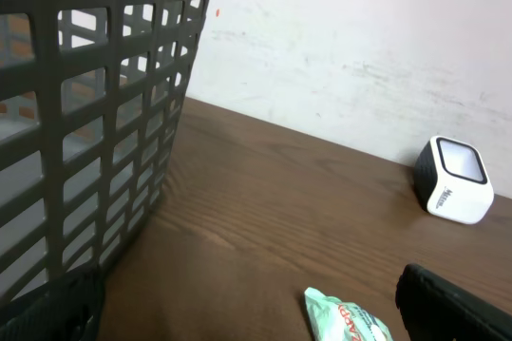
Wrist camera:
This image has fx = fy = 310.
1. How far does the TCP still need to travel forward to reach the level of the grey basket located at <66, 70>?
Approximately 3.9 cm.
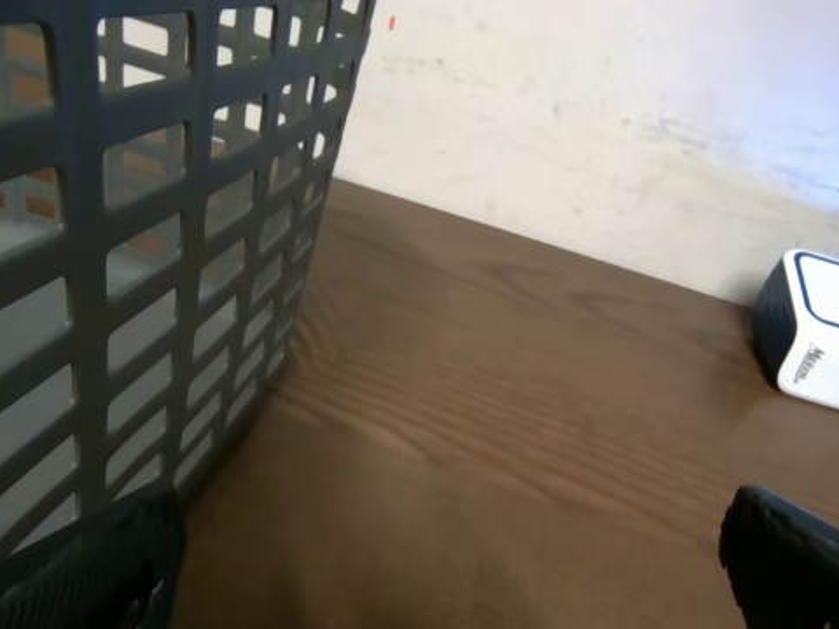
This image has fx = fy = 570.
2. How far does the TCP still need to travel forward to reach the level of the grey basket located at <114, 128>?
Approximately 4.1 cm.
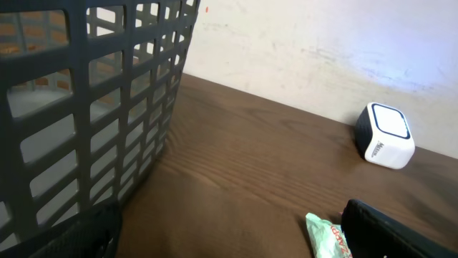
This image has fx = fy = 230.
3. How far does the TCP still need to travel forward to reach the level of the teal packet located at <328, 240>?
Approximately 10.9 cm.
